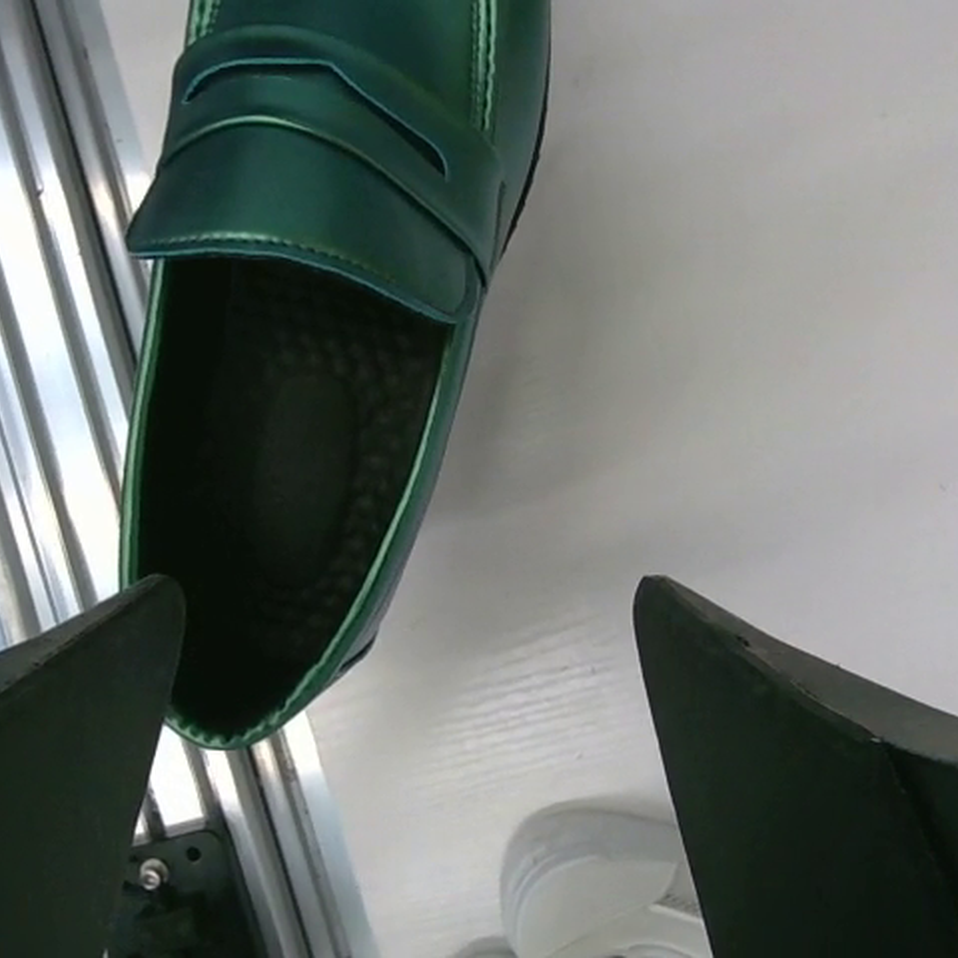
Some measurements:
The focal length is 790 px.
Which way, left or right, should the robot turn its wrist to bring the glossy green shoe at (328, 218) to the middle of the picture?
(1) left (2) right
1
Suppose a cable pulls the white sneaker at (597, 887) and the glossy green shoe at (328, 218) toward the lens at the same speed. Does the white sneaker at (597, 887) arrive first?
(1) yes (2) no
2
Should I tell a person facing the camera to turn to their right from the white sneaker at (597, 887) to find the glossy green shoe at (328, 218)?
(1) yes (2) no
1
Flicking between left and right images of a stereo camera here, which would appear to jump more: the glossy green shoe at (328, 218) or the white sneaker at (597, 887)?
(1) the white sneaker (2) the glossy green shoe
2
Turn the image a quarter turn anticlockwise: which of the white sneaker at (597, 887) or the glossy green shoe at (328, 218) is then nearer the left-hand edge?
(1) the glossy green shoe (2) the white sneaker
1
